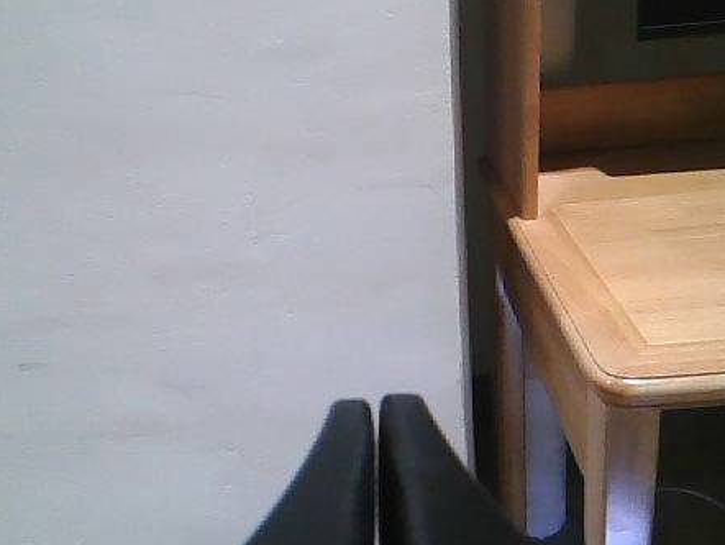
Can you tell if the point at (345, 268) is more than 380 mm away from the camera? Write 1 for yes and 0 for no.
1
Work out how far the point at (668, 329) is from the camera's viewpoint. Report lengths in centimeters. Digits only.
57.6
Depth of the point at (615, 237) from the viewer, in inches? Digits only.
28.9
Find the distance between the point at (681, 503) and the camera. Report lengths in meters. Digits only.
1.455
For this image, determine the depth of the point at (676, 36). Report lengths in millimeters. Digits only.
793
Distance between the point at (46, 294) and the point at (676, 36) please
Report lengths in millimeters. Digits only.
670
